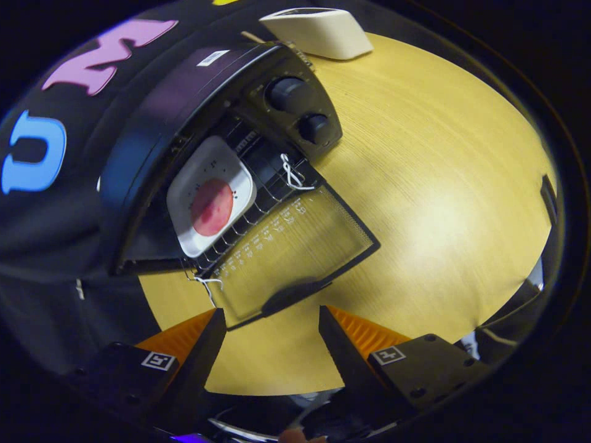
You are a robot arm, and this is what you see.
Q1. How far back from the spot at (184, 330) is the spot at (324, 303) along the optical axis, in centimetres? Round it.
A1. 18 centimetres

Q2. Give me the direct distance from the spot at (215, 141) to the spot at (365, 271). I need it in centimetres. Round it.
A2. 30 centimetres

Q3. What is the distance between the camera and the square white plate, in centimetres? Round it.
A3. 24 centimetres

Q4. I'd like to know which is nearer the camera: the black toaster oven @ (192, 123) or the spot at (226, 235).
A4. the black toaster oven @ (192, 123)

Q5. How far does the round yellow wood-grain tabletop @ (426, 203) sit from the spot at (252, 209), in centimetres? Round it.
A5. 23 centimetres

